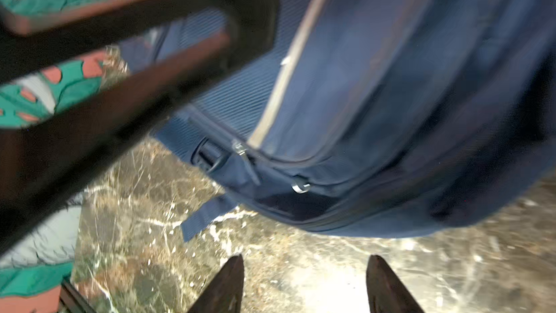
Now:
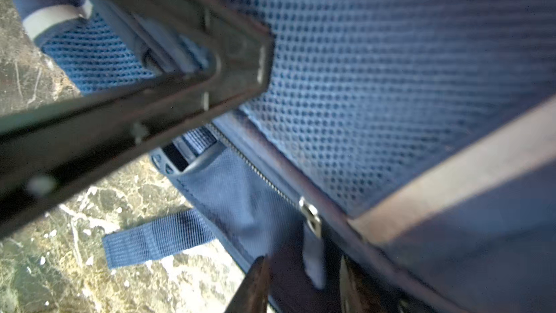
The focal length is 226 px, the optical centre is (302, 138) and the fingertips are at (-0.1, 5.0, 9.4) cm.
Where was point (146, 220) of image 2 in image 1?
[200, 207]
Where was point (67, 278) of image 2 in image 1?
[162, 267]
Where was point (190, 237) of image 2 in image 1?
[223, 206]
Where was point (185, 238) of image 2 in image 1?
[221, 207]
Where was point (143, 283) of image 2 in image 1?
[202, 250]
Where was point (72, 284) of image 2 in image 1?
[165, 270]
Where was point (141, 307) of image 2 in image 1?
[202, 266]
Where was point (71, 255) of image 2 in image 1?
[163, 251]
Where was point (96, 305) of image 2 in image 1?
[178, 277]
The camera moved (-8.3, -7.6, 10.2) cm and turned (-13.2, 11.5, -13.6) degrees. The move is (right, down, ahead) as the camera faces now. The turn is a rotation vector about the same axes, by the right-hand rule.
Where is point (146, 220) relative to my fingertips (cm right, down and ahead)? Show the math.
In image 1: (200, 207)
Lens distortion: small
With the camera's turn undone = (200, 207) rotated by (13.2, -11.5, 13.6) degrees = (135, 125)
Shift in y = 125 - 220 = -95 px
Pixels from centre = 125 - 138 = -13 px
Depth = (focal length · move down - pixels from centre · move ahead) / shift = (226 · (-7.6) - (-13) · 10.2) / (-95) = (-1717.6 - (-132.6)) / (-95) = -1585 / (-95) = 16.7 cm
Right of the camera ≈ -11.6 cm
Down from the camera ≈ 5.7 cm
Offset = (right, down, depth) - fingertips = (-11.6, 5.7, 16.7) - (-0.1, 5.0, 9.4) = (-11.5, 0.7, 7.3) cm
Between the fingers? no
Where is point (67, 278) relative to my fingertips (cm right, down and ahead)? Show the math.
In image 1: (162, 267)
Lens distortion: small
With the camera's turn undone = (162, 267) rotated by (13.2, -11.5, 13.6) degrees = (83, 177)
Shift in y = 177 - 278 = -101 px
Pixels from centre = 177 - 138 = 39 px
Depth = (focal length · move down - pixels from centre · move ahead) / shift = (226 · (-7.6) - 39 · 10.2) / (-101) = (-1717.6 - 397.8) / (-101) = -2115.4 / (-101) = 20.9 cm
Right of the camera ≈ -21.9 cm
Down from the camera ≈ 12.1 cm
Offset = (right, down, depth) - fingertips = (-21.9, 12.1, 20.9) - (-0.1, 5.0, 9.4) = (-21.8, 7.1, 11.5) cm
Between the fingers? no
